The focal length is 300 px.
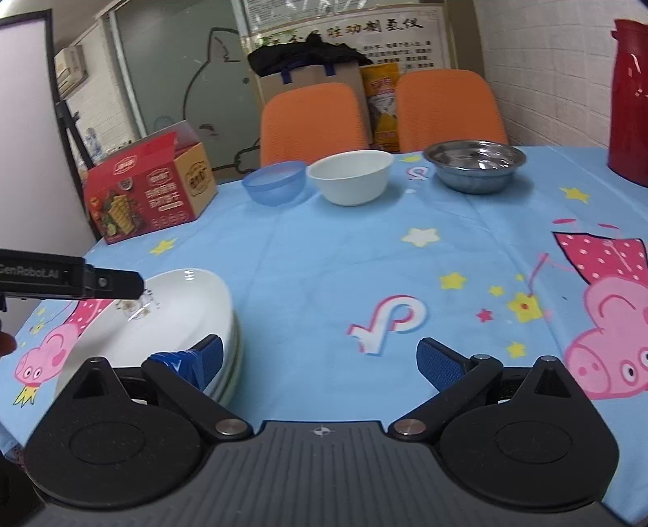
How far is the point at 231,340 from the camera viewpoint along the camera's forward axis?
178 mm

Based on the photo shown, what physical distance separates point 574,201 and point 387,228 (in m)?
0.263

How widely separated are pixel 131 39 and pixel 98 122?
0.612 meters

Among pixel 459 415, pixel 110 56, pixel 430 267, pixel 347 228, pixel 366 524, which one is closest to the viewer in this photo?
pixel 366 524

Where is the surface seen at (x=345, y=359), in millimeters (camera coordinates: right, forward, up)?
(14, 198, -65)

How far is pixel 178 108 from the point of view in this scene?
4.586ft

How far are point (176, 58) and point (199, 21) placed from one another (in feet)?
0.813

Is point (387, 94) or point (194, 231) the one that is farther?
point (387, 94)

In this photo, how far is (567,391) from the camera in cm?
5.9

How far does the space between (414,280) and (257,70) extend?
123.3 cm

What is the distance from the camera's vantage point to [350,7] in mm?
1003

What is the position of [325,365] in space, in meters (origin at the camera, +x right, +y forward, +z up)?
(0.001, 0.198, -0.068)

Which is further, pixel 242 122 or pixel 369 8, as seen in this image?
pixel 242 122

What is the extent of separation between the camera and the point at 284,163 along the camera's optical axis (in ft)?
1.568

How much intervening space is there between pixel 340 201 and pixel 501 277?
0.220 meters

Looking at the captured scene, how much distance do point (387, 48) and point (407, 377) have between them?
141.6 cm

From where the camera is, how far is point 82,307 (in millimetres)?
325

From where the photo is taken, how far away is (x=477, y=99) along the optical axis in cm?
81.4

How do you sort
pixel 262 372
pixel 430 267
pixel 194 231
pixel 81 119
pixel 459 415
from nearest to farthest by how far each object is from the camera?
pixel 459 415 < pixel 262 372 < pixel 430 267 < pixel 194 231 < pixel 81 119

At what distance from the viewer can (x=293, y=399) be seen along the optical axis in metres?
0.180

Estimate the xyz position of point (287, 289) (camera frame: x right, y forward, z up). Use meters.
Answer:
(-0.033, 0.276, -0.023)

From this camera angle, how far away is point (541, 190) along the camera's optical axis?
0.327 m

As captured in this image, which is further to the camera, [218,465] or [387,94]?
[387,94]
